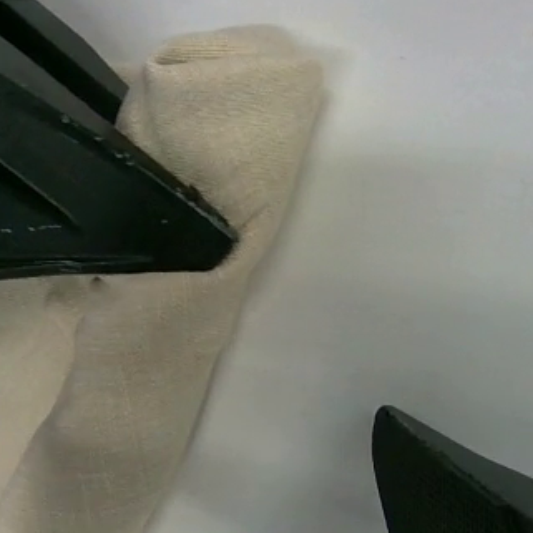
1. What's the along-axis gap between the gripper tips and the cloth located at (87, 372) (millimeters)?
28
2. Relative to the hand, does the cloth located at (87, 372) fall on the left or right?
left
